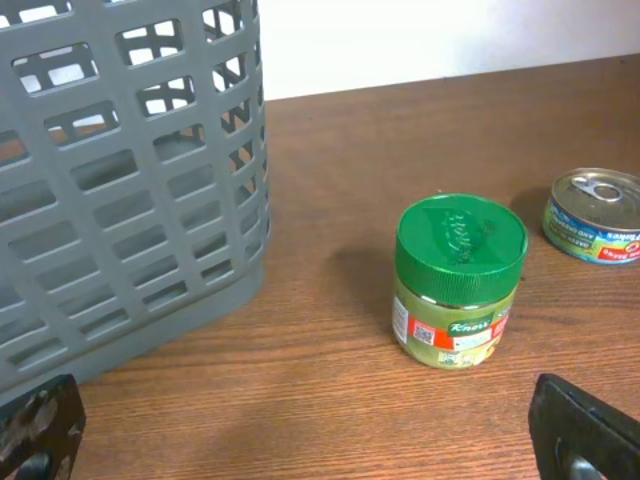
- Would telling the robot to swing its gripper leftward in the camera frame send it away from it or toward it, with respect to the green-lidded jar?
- Away from it
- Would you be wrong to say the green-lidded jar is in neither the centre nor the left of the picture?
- No
